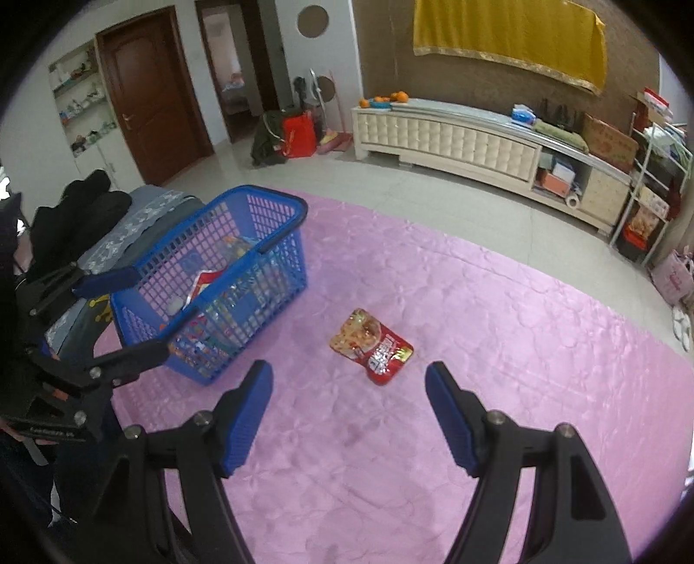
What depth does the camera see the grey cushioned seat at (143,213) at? 25.5 inches.
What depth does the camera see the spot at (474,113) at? 37.2 inches.
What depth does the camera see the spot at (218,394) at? 9.8 inches.
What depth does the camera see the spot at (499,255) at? 12.7 inches.
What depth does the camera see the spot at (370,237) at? 14.5 inches.
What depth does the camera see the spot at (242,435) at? 2.9 inches.
